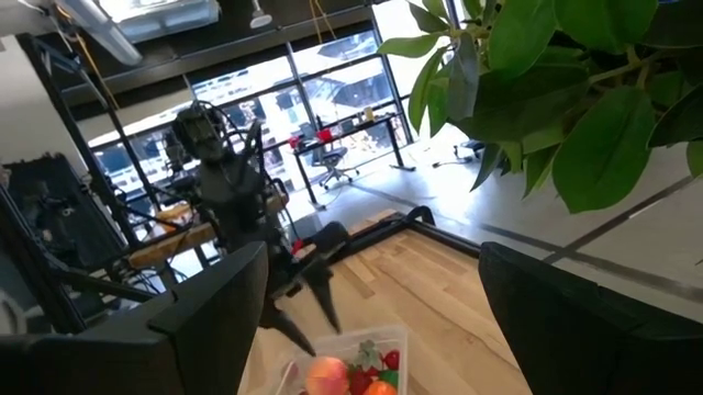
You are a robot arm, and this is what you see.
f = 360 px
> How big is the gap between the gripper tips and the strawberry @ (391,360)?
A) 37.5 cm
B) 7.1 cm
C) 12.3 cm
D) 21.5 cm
A
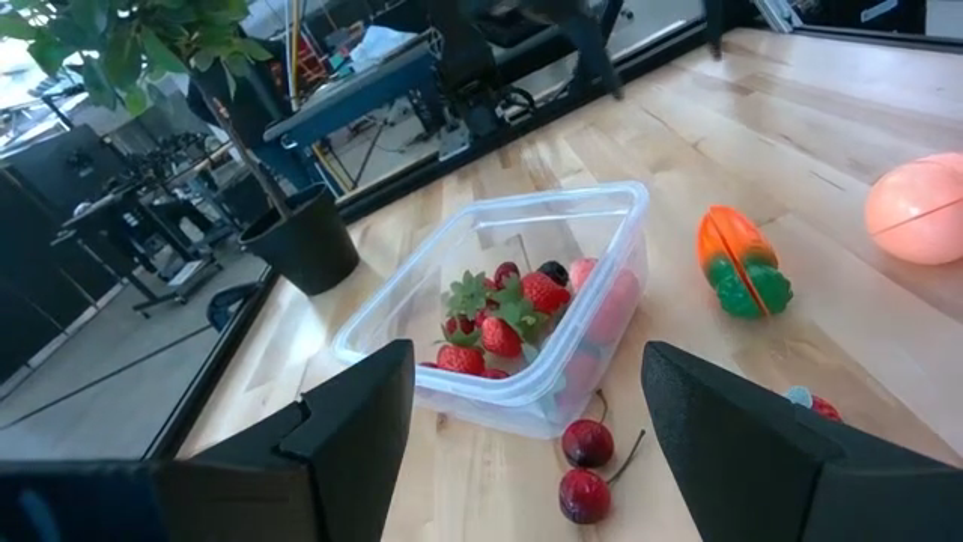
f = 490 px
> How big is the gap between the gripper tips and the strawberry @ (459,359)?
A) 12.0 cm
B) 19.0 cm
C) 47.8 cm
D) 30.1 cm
B
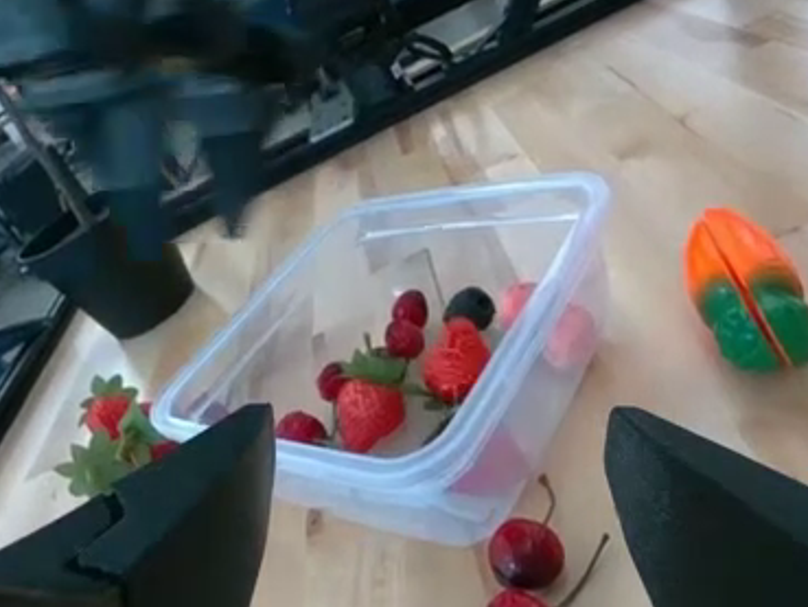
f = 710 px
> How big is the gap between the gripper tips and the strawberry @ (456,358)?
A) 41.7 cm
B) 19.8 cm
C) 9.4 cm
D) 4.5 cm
B
